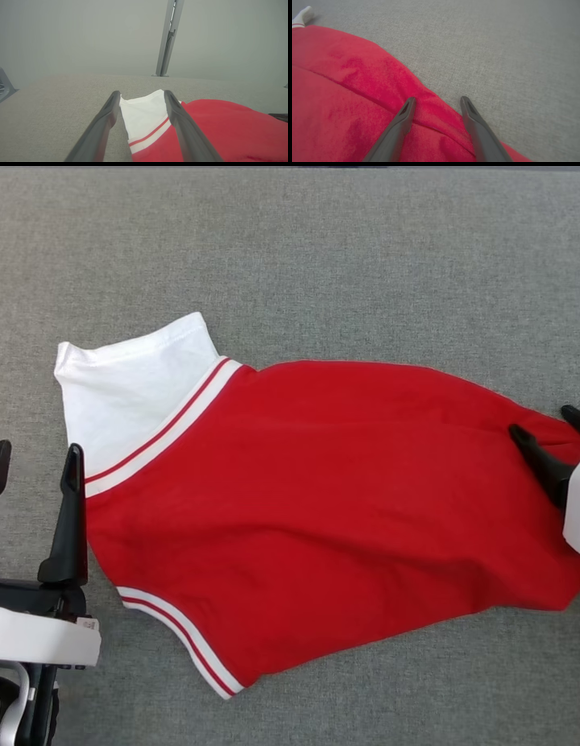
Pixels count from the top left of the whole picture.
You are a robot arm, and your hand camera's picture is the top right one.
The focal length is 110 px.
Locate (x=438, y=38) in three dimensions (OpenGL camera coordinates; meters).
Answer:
(0.003, 0.050, -0.136)

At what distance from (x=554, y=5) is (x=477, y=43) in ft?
0.42

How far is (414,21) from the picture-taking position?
6.30 inches

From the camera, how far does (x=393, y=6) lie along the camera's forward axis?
0.637ft

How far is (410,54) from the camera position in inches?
5.24

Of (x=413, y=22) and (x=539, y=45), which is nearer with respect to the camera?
(x=539, y=45)

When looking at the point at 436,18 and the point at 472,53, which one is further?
the point at 436,18

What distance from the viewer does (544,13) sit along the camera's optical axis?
13.3 centimetres

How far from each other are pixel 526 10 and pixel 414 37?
5.60 inches

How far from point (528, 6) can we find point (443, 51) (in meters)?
0.13

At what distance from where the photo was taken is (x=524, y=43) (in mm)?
114

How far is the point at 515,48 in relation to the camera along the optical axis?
0.11 metres

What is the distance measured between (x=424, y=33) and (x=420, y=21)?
0.091 feet

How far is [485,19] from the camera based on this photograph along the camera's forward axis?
139 mm

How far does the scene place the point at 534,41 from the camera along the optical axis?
4.47 inches

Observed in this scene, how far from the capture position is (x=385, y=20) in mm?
175

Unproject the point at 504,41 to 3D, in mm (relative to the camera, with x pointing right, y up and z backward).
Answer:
(71, 42, -119)

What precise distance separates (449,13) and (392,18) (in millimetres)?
84

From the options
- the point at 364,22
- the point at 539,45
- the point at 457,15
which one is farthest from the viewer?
the point at 364,22

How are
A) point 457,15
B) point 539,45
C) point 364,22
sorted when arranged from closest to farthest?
point 539,45
point 457,15
point 364,22

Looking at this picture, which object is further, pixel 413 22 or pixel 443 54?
pixel 413 22

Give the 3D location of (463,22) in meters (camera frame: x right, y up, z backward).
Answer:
(0.034, 0.071, -0.142)

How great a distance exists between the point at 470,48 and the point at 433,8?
95 mm
